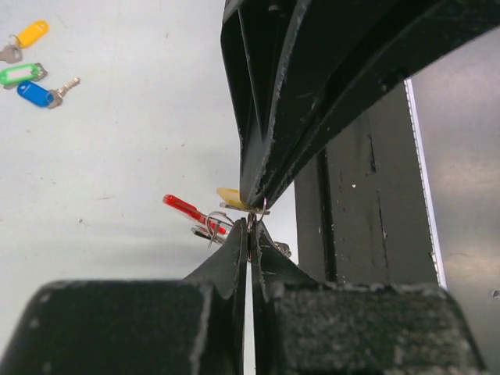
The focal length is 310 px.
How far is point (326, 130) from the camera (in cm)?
10.3
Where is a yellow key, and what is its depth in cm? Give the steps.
Position in the image: (39, 27)
Endpoints: (18, 44), (47, 23)
Span in pixels = sqrt((47 - 18)^2 + (44 - 23)^2) = 36 px
True span ≈ 4.6 cm
Depth = focal length * true span / span in pixels = 310 * 4.6 / 36 = 39.6 cm
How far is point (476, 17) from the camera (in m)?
0.07
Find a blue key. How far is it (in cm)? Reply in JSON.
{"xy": [28, 90], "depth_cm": 37.8}
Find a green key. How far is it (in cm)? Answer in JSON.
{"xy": [28, 72], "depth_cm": 38.4}
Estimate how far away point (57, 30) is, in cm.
40.8
